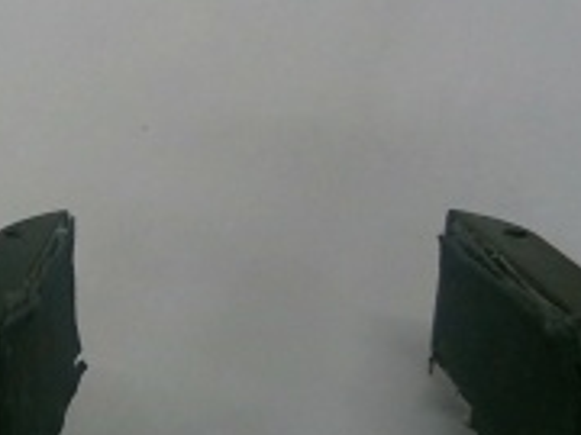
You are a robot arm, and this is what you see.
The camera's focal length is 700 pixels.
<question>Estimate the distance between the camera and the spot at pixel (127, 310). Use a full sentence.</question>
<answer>The camera is separated from the spot at pixel (127, 310) by 5.3 inches.</answer>
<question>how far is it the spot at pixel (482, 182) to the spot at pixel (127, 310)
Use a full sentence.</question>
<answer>The distance from the spot at pixel (482, 182) to the spot at pixel (127, 310) is 2.9 inches.</answer>
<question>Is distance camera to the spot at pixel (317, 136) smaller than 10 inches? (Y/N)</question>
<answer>Y</answer>
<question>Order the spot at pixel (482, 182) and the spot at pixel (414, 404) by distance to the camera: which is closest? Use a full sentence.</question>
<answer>In the comparison between the spot at pixel (482, 182) and the spot at pixel (414, 404), the closer to the camera is the spot at pixel (414, 404).</answer>
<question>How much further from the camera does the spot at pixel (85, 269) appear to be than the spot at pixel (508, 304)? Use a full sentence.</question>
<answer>The range offset of the spot at pixel (85, 269) beyond the spot at pixel (508, 304) is 2.3 inches.</answer>
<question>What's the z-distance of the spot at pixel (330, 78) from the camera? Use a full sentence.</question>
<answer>Seen from the camera, the spot at pixel (330, 78) lies at a depth of 6.4 inches.</answer>
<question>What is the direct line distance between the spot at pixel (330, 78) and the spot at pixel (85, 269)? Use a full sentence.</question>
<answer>The 3D distance between the spot at pixel (330, 78) and the spot at pixel (85, 269) comes to 2.7 inches.</answer>
